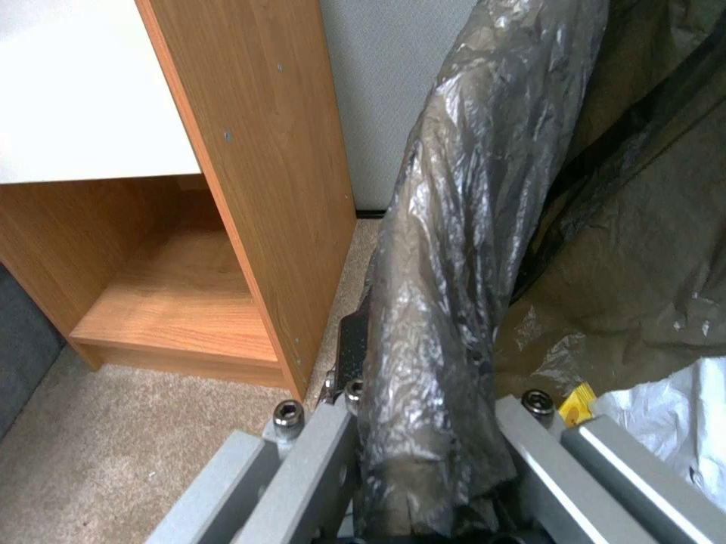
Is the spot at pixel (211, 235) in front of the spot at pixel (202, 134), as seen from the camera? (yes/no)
no
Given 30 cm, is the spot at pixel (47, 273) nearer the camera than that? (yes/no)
no
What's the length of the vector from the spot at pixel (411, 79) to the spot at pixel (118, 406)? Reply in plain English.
The estimated distance from the spot at pixel (118, 406) to the spot at pixel (411, 79) is 51 cm.
